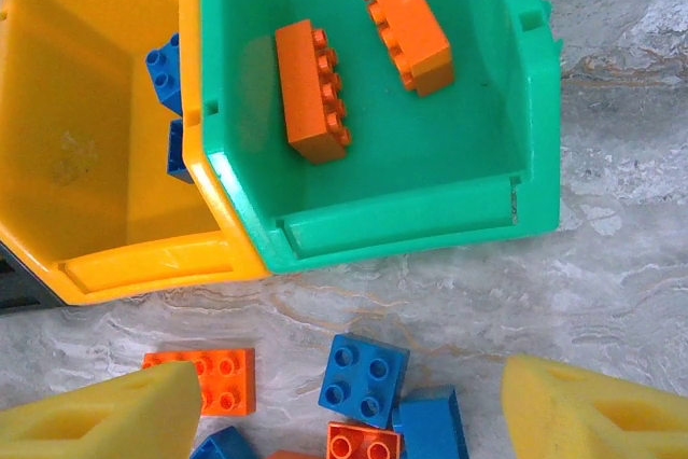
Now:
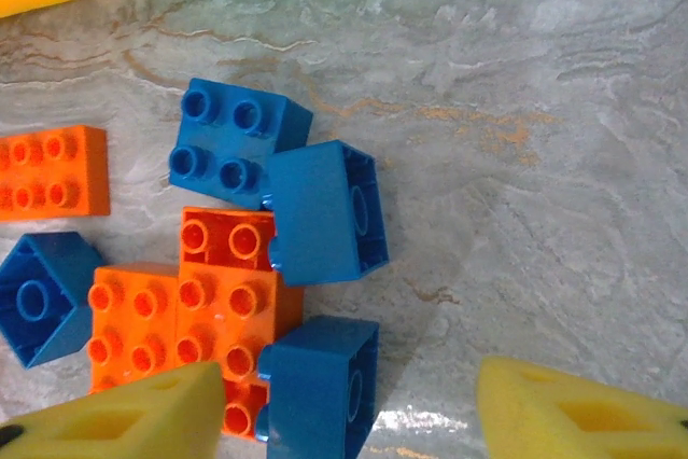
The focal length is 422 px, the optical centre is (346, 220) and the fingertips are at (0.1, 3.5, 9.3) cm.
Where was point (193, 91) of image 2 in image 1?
[341, 348]
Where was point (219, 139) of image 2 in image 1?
[356, 379]
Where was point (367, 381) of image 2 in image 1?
out of view
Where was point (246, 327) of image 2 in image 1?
out of view
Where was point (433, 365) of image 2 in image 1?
out of view
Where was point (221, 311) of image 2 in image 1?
out of view
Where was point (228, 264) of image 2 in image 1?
out of view
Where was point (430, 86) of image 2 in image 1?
[489, 340]
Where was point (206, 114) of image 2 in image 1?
[350, 365]
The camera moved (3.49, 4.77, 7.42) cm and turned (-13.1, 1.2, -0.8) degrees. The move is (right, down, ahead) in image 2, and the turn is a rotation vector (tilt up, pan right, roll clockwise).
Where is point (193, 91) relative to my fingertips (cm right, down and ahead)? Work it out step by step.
Match in image 1: (341, 348)
Lens distortion: small
Corrected for the turn = (341, 348) rotated by (13.1, -1.2, 0.8) degrees = (331, 248)
Shift in y = 248 - 91 = 157 px
Pixels from centre = 248 - 220 = 28 px
Depth = (focal length × move down - pixels from centre × move ahead) / shift = (422 × 4.77 - 28 × 7.42) / 157 = (2012.94 - 207.76) / 157 = 1805.18 / 157 = 11.5 cm
Right of the camera = (x - centre x) × depth / focal length = (193 - 346) × 11.5 / 422 = -4.2 cm
Down from the camera = (y - centre y) × depth / focal length = (91 - 220) × 11.5 / 422 = -3.5 cm
From the fingertips = (right, down, depth) - fingertips = (-4.2, -3.5, 11.5) - (0.1, 3.5, 9.3) = (-4.3, -7.0, 2.2) cm
Is that point where the fingertips would close? no
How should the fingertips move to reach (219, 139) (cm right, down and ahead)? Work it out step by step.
Match in image 1: (356, 379)
Lens distortion: small
Corrected for the turn = (356, 379) rotated by (13.1, -1.2, 0.8) degrees = (345, 276)
Shift in y = 276 - 139 = 137 px
Pixels from centre = 276 - 220 = 56 px
Depth = (focal length × move down - pixels from centre × move ahead) / shift = (422 × 4.77 - 56 × 7.42) / 137 = (2012.94 - 415.52) / 137 = 1597.42 / 137 = 11.7 cm
Right of the camera = (x - centre x) × depth / focal length = (219 - 346) × 11.7 / 422 = -3.5 cm
Down from the camera = (y - centre y) × depth / focal length = (139 - 220) × 11.7 / 422 = -2.2 cm
From the fingertips = (right, down, depth) - fingertips = (-3.5, -2.2, 11.7) - (0.1, 3.5, 9.3) = (-3.6, -5.7, 2.4) cm
Is that point where the fingertips would close? no
